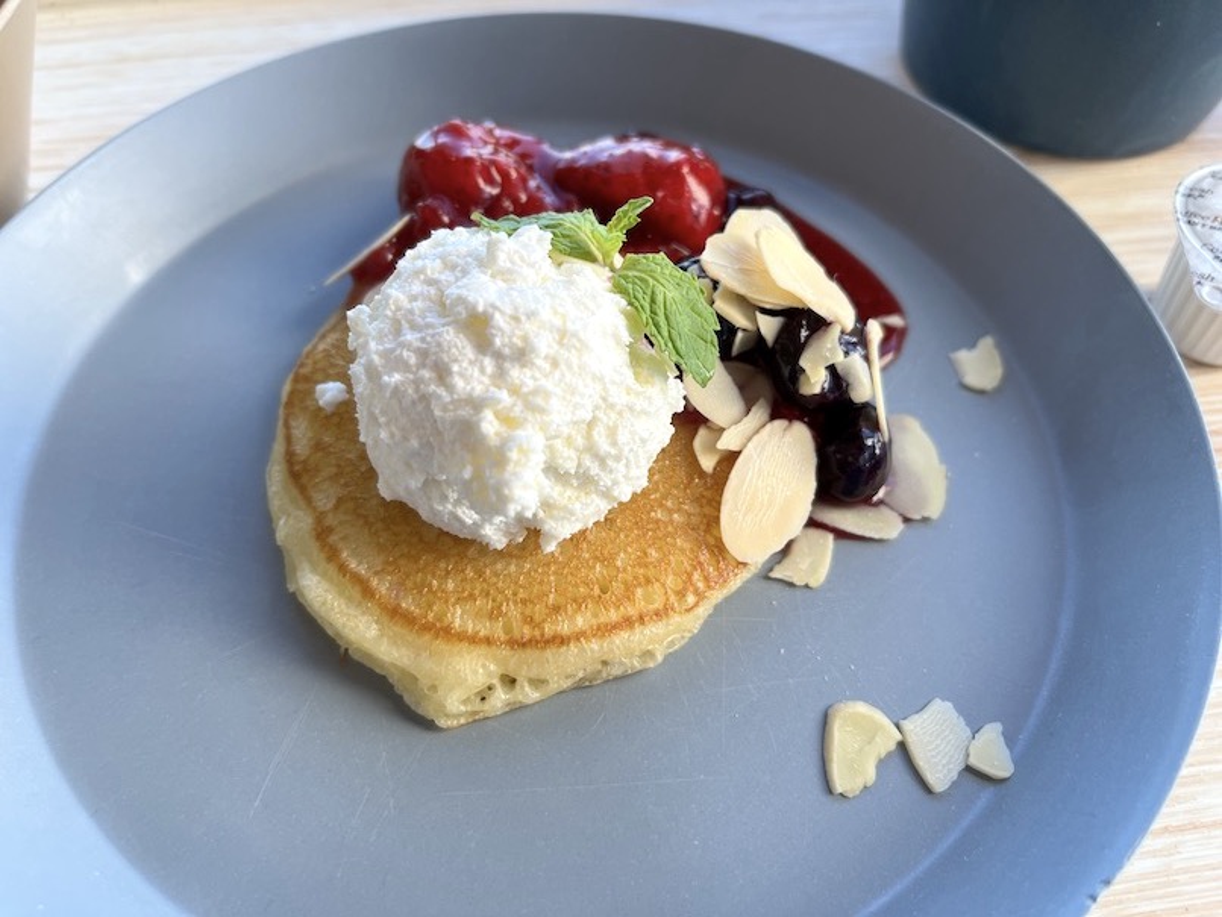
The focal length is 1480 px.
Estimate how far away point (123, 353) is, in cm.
26.4
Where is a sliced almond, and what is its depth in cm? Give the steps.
Position in the image: (769, 491)
Opposite edges: (743, 561), (795, 420)
Apparent size = √((795 - 743)² + (561 - 420)²) = 150 px
True size ≈ 2.5 cm
Distance = focal length × true size / apparent size = 1480 × 2.5 / 150 = 24.7 cm
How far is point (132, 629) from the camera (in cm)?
23.2
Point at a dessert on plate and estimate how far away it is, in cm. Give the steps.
Position in the image: (563, 417)
Opposite edges: (313, 613), (795, 231)
Apparent size = √((795 - 313)² + (613 - 231)²) = 615 px
True size ≈ 9.7 cm
Distance = focal length × true size / apparent size = 1480 × 9.7 / 615 = 23.3 cm
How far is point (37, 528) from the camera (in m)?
0.241
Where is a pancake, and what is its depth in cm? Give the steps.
Position in the image: (476, 588)
Opposite edges: (272, 516), (704, 620)
Apparent size = √((704 - 272)² + (620 - 516)²) = 444 px
True size ≈ 7.0 cm
Distance = focal length × true size / apparent size = 1480 × 7.0 / 444 = 23.3 cm
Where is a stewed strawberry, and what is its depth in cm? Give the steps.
Position in the image: (651, 178)
Opposite edges: (560, 155), (720, 217)
Apparent size = √((720 - 560)² + (217 - 155)²) = 172 px
True size ≈ 3.2 cm
Distance = focal length × true size / apparent size = 1480 × 3.2 / 172 = 27.5 cm
